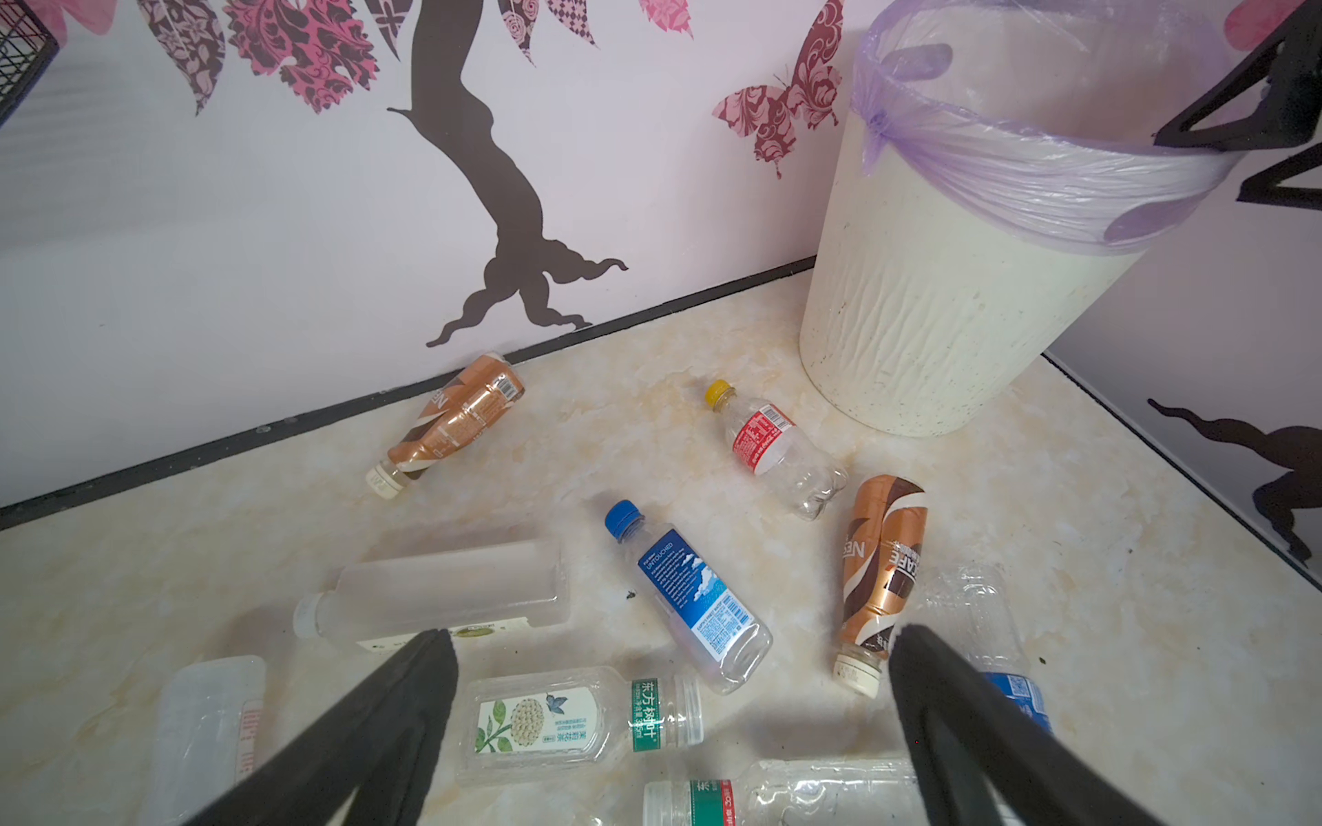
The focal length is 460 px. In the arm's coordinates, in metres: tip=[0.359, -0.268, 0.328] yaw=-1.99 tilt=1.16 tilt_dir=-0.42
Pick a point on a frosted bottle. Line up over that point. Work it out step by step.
Frosted bottle: pixel (718, 632)
Where the gripper would land: (663, 765)
Error right in the picture: about 0.041 m
Error up in the picture: about 0.071 m
Picture right, in the arm's axes = (cos(yaw), sin(yaw)) = (cos(-1.99), sin(-1.99)) = (-0.407, -0.913)
Picture up, in the arm's axes = (-sin(yaw), cos(yaw)) = (0.913, -0.407)
Move = error right * picture right + error up * picture up = 0.041 * (-0.407, -0.913) + 0.071 * (0.913, -0.407) = (0.048, -0.066) m
Goal = tip + move = (0.359, -0.268) + (0.048, -0.066) = (0.407, -0.334) m
Length of the move = sqrt(0.048^2 + (-0.066)^2) = 0.082 m
Already lined up (within 0.02 m)? 0.082 >= 0.02, so no
